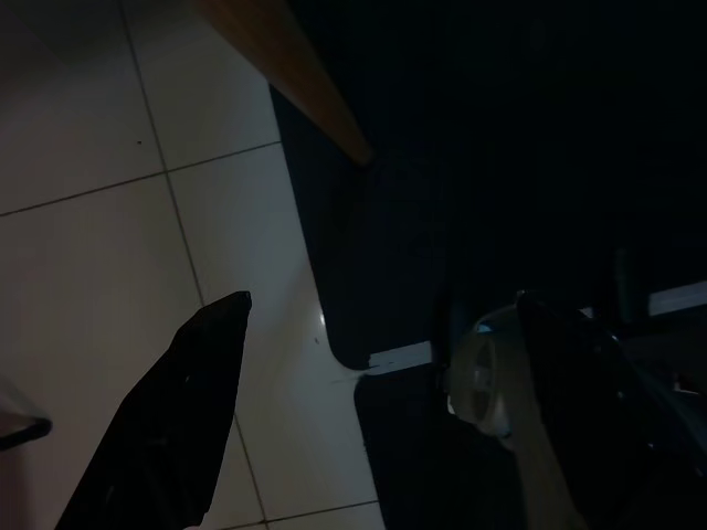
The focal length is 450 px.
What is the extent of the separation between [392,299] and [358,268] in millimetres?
67

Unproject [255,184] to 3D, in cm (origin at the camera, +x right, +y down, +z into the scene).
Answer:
(-15.5, -12.1, 68.7)

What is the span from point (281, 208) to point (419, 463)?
438 millimetres

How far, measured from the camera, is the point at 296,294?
69.7 cm

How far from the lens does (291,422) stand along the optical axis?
0.707 m

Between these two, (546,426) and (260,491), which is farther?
(260,491)

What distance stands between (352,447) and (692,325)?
1.659ft

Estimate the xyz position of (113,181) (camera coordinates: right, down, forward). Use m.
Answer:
(-0.384, -0.130, 0.706)

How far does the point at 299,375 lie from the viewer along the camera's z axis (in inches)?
27.69

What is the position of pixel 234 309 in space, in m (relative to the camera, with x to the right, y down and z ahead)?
(-0.027, 0.010, 0.100)

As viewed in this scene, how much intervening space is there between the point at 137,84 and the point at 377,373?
0.581 m

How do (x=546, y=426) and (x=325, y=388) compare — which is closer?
(x=546, y=426)

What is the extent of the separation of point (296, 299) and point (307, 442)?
8.88 inches

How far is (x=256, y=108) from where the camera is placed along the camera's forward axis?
68.0cm

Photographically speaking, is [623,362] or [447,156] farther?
[447,156]

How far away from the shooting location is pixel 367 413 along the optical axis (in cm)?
68.6

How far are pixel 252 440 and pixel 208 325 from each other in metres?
0.694

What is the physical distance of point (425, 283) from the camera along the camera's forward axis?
64.9 cm

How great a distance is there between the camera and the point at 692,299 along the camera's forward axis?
23.34 inches

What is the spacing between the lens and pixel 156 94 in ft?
2.279

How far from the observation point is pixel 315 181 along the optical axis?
25.74 inches
